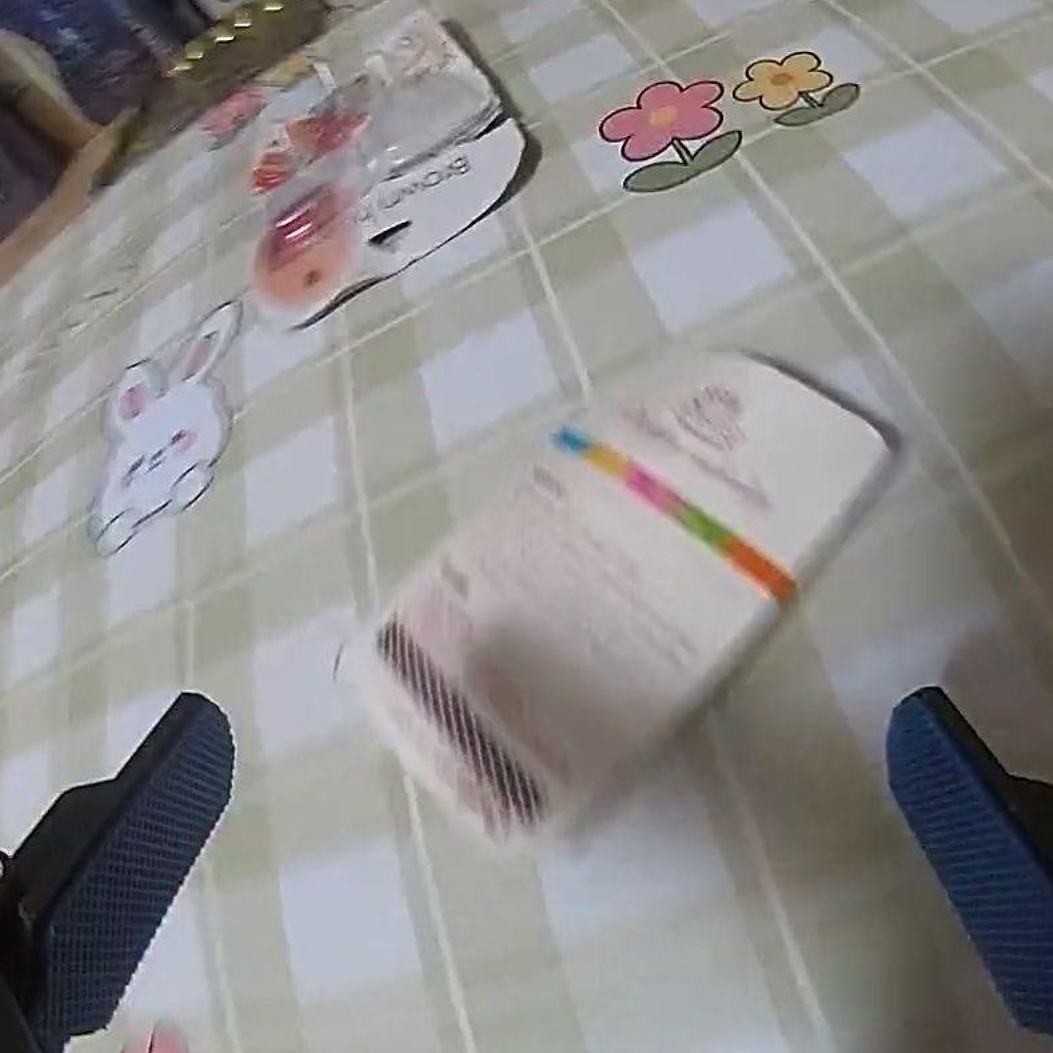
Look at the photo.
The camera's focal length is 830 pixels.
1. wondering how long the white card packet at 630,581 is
Maybe 0.113 metres.
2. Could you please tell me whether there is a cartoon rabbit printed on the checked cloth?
Yes, a white cartoon rabbit is printed on the cloth.
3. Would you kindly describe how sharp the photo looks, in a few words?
Blurry, especially the central packet.
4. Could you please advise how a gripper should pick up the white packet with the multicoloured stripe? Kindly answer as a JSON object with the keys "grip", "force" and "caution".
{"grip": "close the jaws on opposite long edges", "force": "gentle", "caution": "avoid crushing or bending the packet"}
